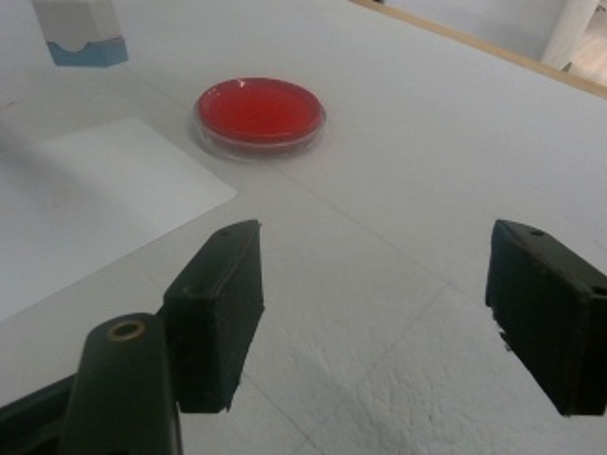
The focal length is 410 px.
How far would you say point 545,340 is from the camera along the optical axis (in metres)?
0.07

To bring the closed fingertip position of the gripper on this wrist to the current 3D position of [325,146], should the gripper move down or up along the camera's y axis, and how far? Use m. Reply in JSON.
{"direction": "up", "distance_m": 0.056}

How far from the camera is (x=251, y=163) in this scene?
235 mm

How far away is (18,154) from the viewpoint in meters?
0.23

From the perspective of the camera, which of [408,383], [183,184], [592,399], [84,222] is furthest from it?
[183,184]

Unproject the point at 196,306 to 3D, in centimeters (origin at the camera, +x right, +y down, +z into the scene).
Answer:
(-1.7, 1.2, 6.6)

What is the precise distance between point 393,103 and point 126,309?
0.754ft

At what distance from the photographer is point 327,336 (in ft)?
0.52

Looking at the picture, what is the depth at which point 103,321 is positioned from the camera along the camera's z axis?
159 mm

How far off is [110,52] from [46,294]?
96 mm

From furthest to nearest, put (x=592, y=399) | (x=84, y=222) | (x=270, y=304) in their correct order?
(x=84, y=222), (x=270, y=304), (x=592, y=399)

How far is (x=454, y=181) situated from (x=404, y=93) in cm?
11.0

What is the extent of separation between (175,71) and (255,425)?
267mm

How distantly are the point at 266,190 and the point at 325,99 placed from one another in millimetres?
114

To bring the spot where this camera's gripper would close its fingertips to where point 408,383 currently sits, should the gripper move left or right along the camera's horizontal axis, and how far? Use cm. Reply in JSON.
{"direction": "right", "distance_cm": 2.0}

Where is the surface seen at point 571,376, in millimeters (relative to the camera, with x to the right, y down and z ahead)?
(46, 26, 67)

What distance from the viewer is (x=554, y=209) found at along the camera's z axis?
0.738 ft

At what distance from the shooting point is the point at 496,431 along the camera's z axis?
0.443 feet

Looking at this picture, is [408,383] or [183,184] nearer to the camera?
[408,383]

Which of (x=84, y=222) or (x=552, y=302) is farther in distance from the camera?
(x=84, y=222)

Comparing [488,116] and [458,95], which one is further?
[458,95]

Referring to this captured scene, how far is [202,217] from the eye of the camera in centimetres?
20.2

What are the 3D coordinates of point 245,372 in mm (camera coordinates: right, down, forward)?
(-20, 51, 147)

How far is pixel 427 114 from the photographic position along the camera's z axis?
0.961 feet

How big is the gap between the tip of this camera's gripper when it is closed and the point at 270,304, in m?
0.07

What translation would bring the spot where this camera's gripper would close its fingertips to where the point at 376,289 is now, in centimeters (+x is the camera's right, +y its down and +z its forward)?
(1.3, 2.0, 6.5)
